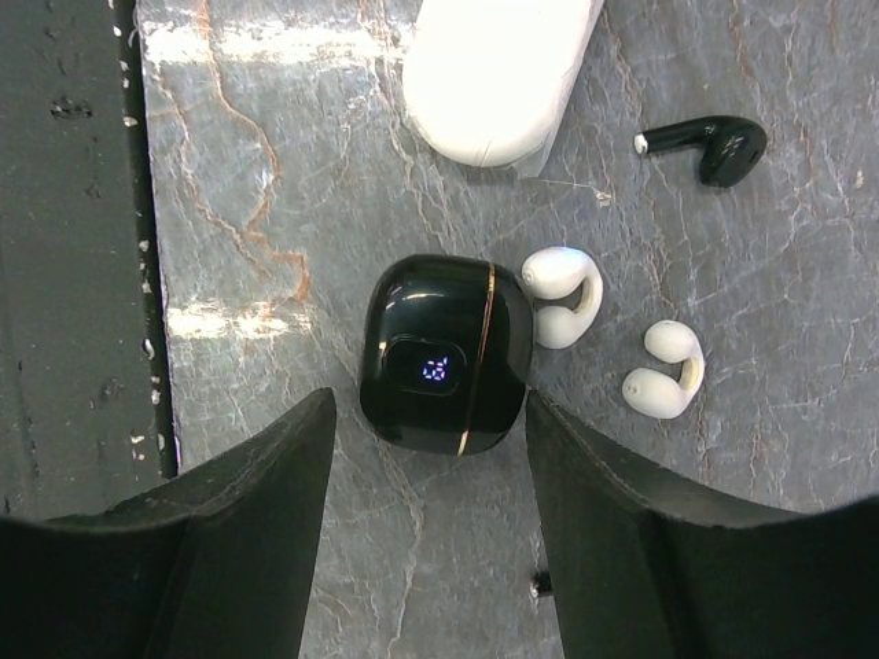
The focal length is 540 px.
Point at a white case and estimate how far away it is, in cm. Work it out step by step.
Location: (497, 70)
Edge pixels: (409, 44), (571, 94)
Span in the image = sqrt((571 - 409)^2 + (94 - 44)^2) = 170 px
Real span ≈ 3.9 cm
Depth = focal length * real span / span in the image = 540 * 3.9 / 170 = 12.4 cm
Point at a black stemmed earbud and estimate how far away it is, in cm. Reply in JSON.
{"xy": [714, 144], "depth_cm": 13.9}
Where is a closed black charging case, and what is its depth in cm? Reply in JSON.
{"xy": [442, 354], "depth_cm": 13.2}
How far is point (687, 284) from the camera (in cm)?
15.5
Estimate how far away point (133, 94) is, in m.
0.140
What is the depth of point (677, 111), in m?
0.145
